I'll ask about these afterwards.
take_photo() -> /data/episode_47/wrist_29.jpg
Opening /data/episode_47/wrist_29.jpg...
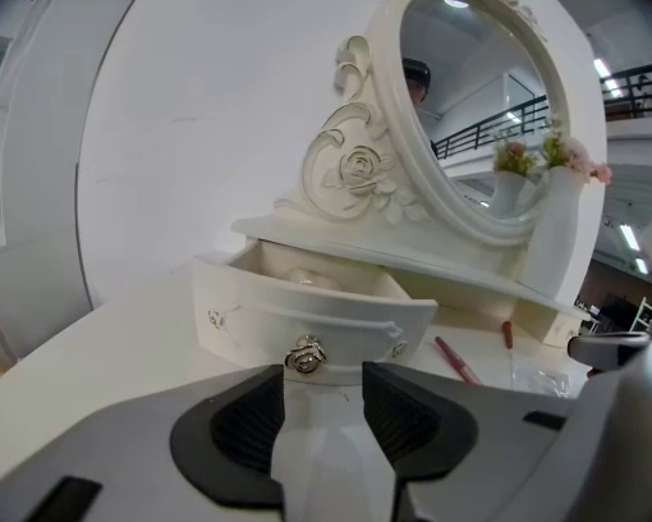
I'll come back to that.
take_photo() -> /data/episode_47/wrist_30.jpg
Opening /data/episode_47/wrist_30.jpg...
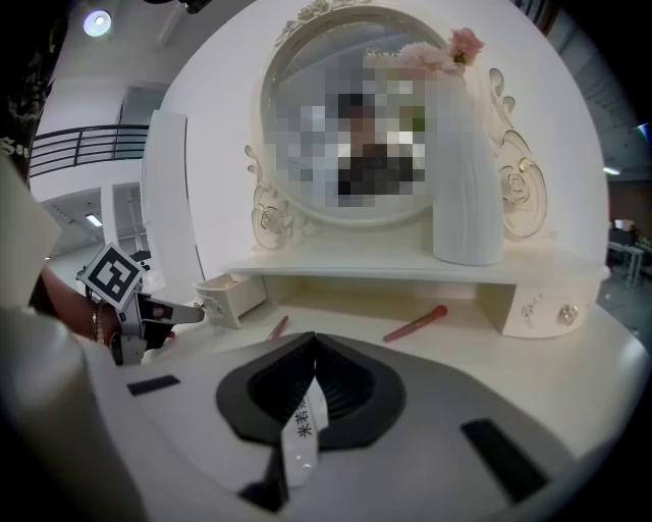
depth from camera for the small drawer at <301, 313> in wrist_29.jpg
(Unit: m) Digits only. 0.12
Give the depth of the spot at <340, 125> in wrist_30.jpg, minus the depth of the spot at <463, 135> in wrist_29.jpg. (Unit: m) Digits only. -3.41
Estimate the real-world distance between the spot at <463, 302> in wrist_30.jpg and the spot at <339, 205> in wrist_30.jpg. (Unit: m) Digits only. 0.28
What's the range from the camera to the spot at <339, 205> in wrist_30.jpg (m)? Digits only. 0.28
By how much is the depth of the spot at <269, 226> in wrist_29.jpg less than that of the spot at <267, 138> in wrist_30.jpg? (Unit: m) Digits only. 0.12
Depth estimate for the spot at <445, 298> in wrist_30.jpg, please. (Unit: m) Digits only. 0.23
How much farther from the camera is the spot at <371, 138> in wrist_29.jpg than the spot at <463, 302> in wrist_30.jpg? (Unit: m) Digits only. 0.07
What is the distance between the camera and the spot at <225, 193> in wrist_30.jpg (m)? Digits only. 0.49
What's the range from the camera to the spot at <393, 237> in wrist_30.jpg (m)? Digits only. 0.26
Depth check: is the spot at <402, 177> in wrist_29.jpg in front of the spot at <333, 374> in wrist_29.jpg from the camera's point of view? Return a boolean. false
